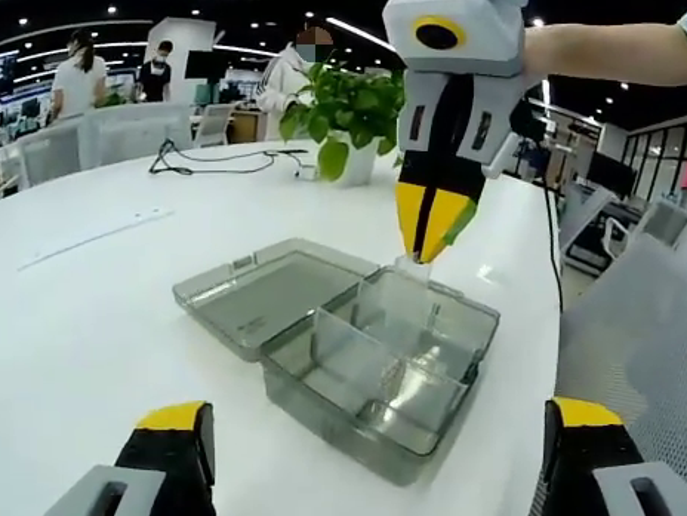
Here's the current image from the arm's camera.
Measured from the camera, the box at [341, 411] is 14.3 cm away.
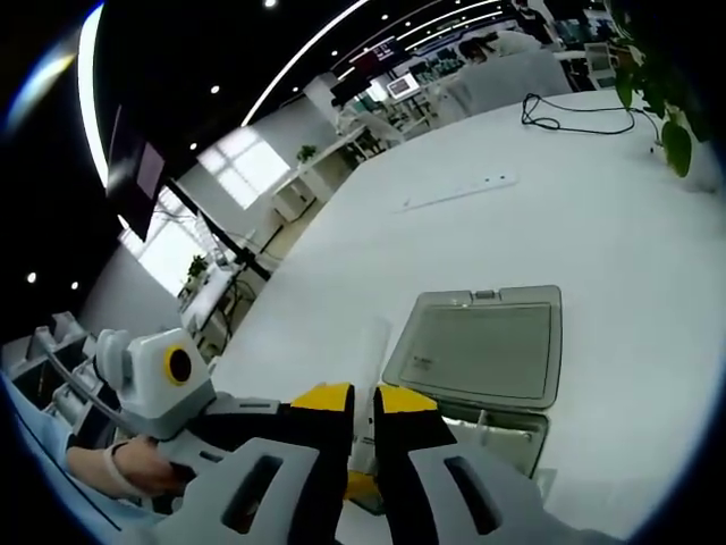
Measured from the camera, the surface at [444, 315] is 24.6 cm away.
